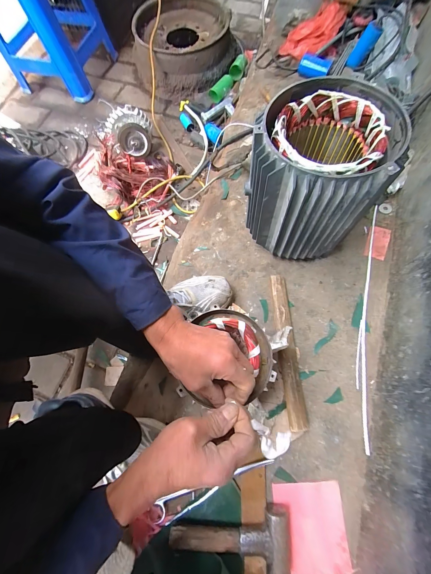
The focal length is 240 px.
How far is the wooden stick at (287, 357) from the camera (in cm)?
50.7
